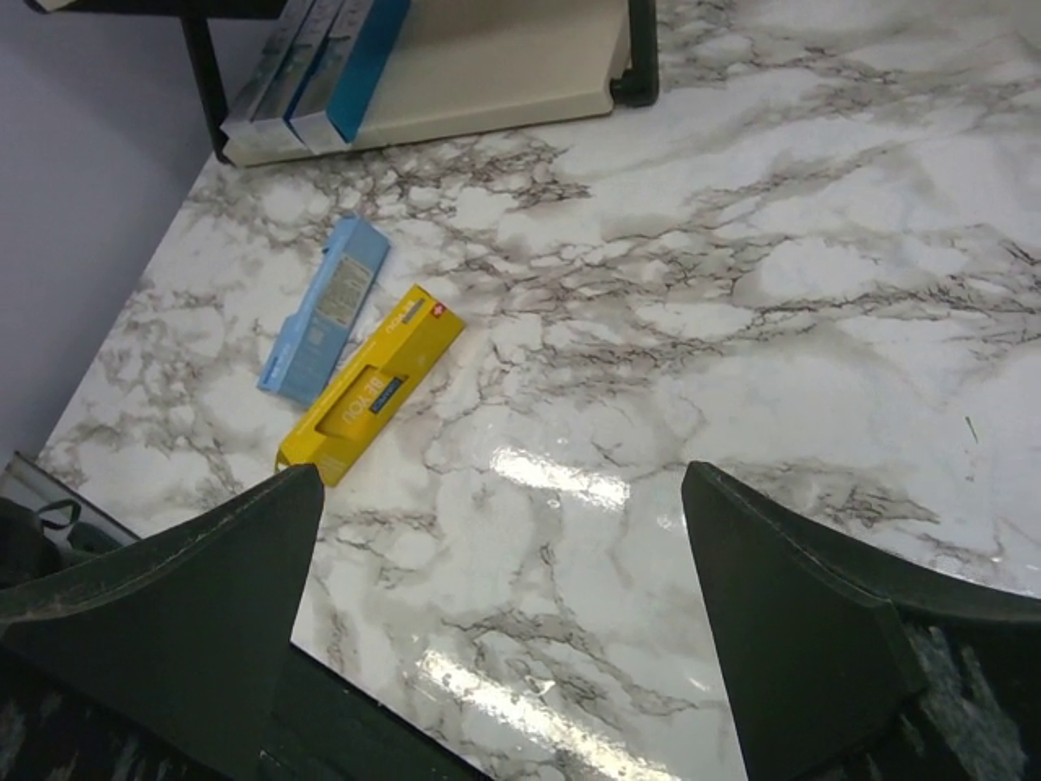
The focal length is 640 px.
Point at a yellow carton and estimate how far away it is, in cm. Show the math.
Pixel: (342, 423)
Endpoints: (341, 371), (392, 412)
Apparent span = √((392 - 341)² + (412 - 371)²) = 65 px
Real span ≈ 4.7 cm
Distance = focal length · real span / apparent span = 640 · 4.7 / 65 = 46.3 cm
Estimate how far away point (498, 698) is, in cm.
36.3
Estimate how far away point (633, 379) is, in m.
0.402
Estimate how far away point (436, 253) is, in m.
0.528
